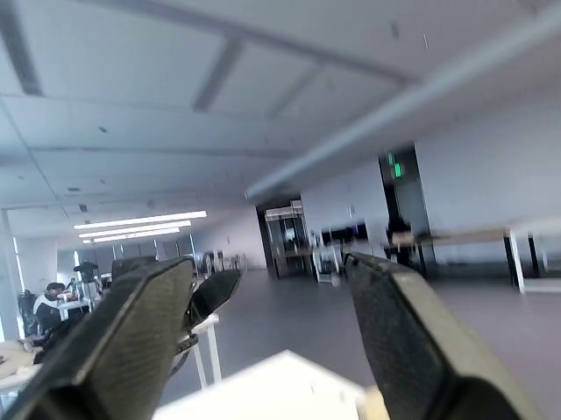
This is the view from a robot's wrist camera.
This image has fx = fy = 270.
Which is closer: the surface at column 102, row 309, the surface at column 181, row 294?
the surface at column 102, row 309
Next, the distance between the surface at column 503, row 407 and the surface at column 450, row 325.
17 millimeters
Checking: how far is the surface at column 147, row 381 from the surface at column 181, row 294?
27 millimeters
how far away is the surface at column 145, row 289 from the surface at column 102, row 309
10 millimeters
Compute the depth of the surface at column 147, row 381 in camera coordinates.
65 millimeters
distance from camera to the surface at column 139, row 388?
62 millimeters
I'd like the distance from the camera to the surface at column 450, row 325.
62 millimeters
